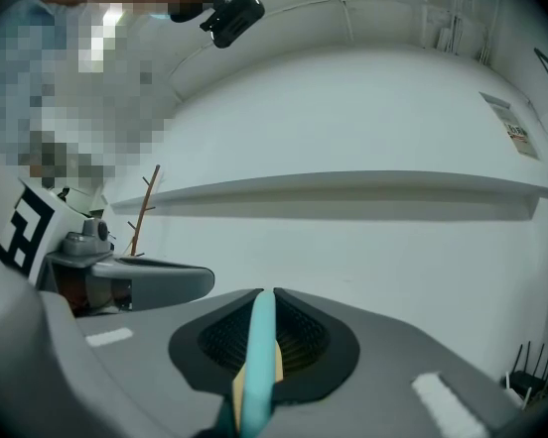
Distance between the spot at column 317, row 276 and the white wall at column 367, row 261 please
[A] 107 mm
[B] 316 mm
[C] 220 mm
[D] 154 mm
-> C
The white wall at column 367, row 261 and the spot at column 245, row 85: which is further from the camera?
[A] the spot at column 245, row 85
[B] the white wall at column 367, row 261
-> A
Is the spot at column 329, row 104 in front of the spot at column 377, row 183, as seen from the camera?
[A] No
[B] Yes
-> A
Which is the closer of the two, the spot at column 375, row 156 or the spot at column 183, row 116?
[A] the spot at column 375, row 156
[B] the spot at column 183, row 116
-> A
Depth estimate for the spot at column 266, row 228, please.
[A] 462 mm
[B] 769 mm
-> B
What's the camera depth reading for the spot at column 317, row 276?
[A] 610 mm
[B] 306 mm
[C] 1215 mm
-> A
